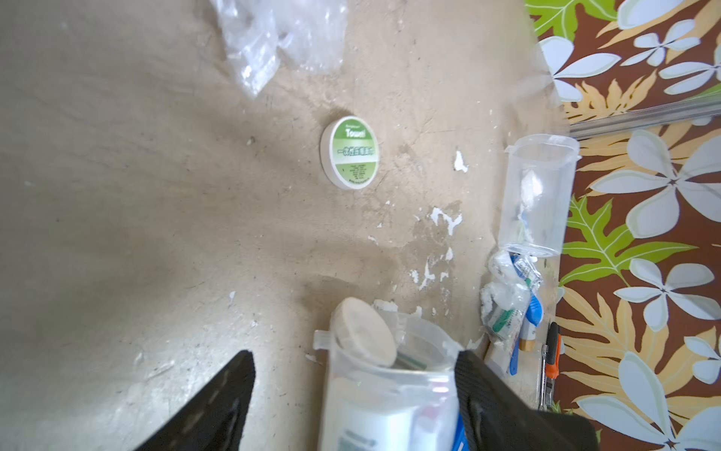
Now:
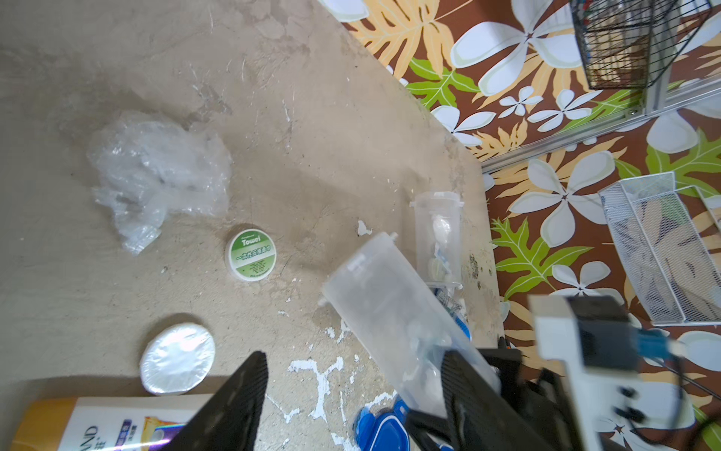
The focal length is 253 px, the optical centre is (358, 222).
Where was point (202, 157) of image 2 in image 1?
out of view
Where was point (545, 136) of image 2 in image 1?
[669, 102]
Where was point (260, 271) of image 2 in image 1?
[359, 178]
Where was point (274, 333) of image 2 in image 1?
[362, 261]
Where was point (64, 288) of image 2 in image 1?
[125, 124]
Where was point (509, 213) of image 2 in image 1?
[590, 191]
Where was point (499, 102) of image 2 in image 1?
[634, 40]
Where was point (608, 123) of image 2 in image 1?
out of view
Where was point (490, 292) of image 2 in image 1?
[552, 274]
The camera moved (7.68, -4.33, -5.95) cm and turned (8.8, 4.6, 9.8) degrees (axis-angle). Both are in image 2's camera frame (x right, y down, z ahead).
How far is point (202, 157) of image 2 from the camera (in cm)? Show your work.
Same point in image 1: out of view, so can't triangulate
Estimated depth ≈ 23.1 cm
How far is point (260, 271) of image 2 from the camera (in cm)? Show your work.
Same point in image 1: (359, 178)
Lens distortion: small
With the camera's turn undone = (359, 178) rotated by (-8.8, -4.6, -9.8) degrees = (335, 219)
Parallax in x = 335 − 260 = 75 px
Pixels from centre = 335 − 358 = -23 px
Depth = (focal length × move right − pixels from centre × move ahead) ÷ parallax = (253 × 7.68 − (-23) × (-5.95)) ÷ 75 = (1943.04 − 136.85) ÷ 75 = 1806.19 ÷ 75 = 24.1 cm
